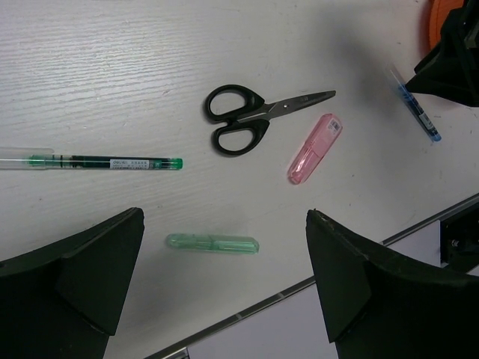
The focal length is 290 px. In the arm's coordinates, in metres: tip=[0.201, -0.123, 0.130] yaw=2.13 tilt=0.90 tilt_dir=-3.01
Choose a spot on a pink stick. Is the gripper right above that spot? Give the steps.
Pink stick: pixel (314, 148)
Going straight down, the gripper lands at: (164, 190)
Gap right in the image ≈ 0.155 m
Gap up in the image ≈ 0.039 m
Image right, in the arm's axes = (cos(yaw), sin(yaw)) = (cos(2.13), sin(2.13)) = (-0.531, 0.848)
Image up, in the arm's axes = (-sin(yaw), cos(yaw)) = (-0.848, -0.531)
Move = gap right * image right + gap up * image up = 0.155 * (-0.531, 0.848) + 0.039 * (-0.848, -0.531) = (-0.115, 0.111) m
Goal = tip + move = (0.201, -0.123) + (-0.115, 0.111) = (0.086, -0.012) m
Distance to move = sqrt((-0.115)^2 + 0.111^2) = 0.160 m
Lined up (within 0.02 m)? 0.160 >= 0.02, so no
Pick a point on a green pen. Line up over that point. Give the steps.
Green pen: pixel (105, 161)
Going straight down, the gripper lands at: (164, 190)
Gap right in the image ≈ -0.047 m
Gap up in the image ≈ 0.026 m
Image right, in the arm's axes = (cos(yaw), sin(yaw)) = (cos(2.13), sin(2.13)) = (-0.531, 0.848)
Image up, in the arm's axes = (-sin(yaw), cos(yaw)) = (-0.848, -0.531)
Move = gap right * image right + gap up * image up = -0.047 * (-0.531, 0.848) + 0.026 * (-0.848, -0.531) = (0.003, -0.054) m
Goal = tip + move = (0.201, -0.123) + (0.003, -0.054) = (0.204, -0.177) m
Distance to move = sqrt(0.003^2 + (-0.054)^2) = 0.054 m
Lined up to begin with (within 0.02 m)? 0.054 >= 0.02, so no
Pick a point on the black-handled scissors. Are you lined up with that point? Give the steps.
Black-handled scissors: pixel (254, 120)
Going straight down, the gripper lands at: (164, 190)
Gap right in the image ≈ 0.085 m
Gap up in the image ≈ 0.065 m
Image right, in the arm's axes = (cos(yaw), sin(yaw)) = (cos(2.13), sin(2.13)) = (-0.531, 0.848)
Image up, in the arm's axes = (-sin(yaw), cos(yaw)) = (-0.848, -0.531)
Move = gap right * image right + gap up * image up = 0.085 * (-0.531, 0.848) + 0.065 * (-0.848, -0.531) = (-0.100, 0.038) m
Goal = tip + move = (0.201, -0.123) + (-0.100, 0.038) = (0.101, -0.085) m
Distance to move = sqrt((-0.100)^2 + 0.038^2) = 0.107 m
Lined up (within 0.02 m)? 0.107 >= 0.02, so no
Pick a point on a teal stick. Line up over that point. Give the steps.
Teal stick: pixel (212, 242)
Going straight down, the gripper lands at: (164, 190)
Gap right in the image ≈ 0.038 m
Gap up in the image ≈ -0.047 m
Image right, in the arm's axes = (cos(yaw), sin(yaw)) = (cos(2.13), sin(2.13)) = (-0.531, 0.848)
Image up, in the arm's axes = (-sin(yaw), cos(yaw)) = (-0.848, -0.531)
Move = gap right * image right + gap up * image up = 0.038 * (-0.531, 0.848) + (-0.047) * (-0.848, -0.531) = (0.020, 0.057) m
Goal = tip + move = (0.201, -0.123) + (0.020, 0.057) = (0.221, -0.066) m
Distance to move = sqrt(0.020^2 + 0.057^2) = 0.060 m
Lined up to begin with (within 0.02 m)? 0.060 >= 0.02, so no
